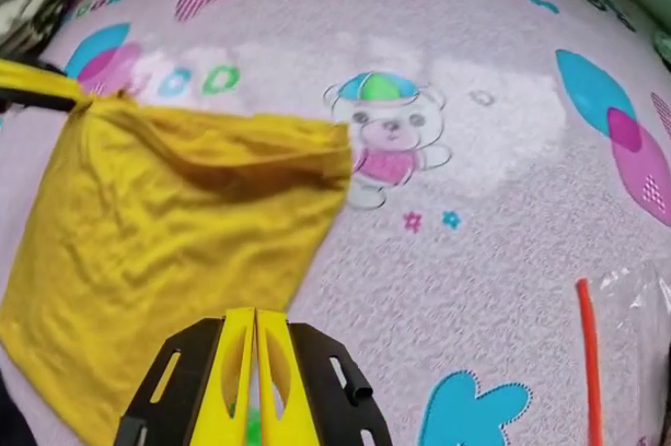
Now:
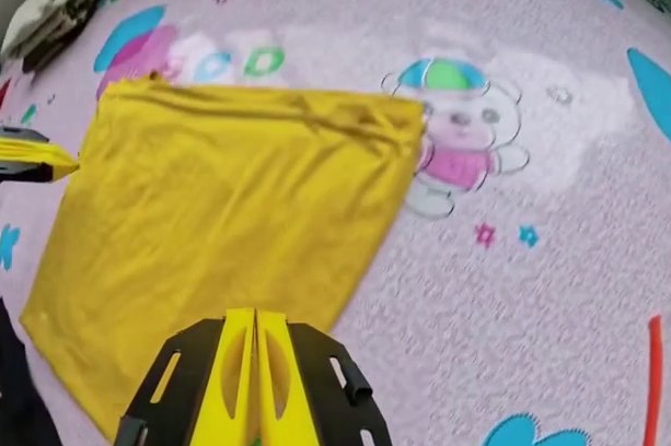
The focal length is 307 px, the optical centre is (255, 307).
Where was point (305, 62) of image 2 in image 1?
[257, 79]
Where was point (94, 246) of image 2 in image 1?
[66, 254]
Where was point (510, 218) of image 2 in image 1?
[434, 205]
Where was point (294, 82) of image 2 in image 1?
[247, 99]
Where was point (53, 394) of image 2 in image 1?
[28, 401]
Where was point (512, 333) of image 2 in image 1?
[443, 303]
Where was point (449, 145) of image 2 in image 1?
[381, 148]
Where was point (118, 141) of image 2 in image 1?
[86, 156]
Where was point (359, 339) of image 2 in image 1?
[311, 317]
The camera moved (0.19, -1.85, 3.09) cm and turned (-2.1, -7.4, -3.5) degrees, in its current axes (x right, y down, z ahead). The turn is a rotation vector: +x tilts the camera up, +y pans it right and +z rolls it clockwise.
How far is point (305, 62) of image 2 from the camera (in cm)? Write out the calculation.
In image 1: (257, 79)
Lens distortion: too large to triangulate
Estimated depth ≈ 22.7 cm
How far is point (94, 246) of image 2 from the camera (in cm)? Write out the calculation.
In image 1: (66, 254)
Lens distortion: too large to triangulate
Estimated depth ≈ 29.4 cm
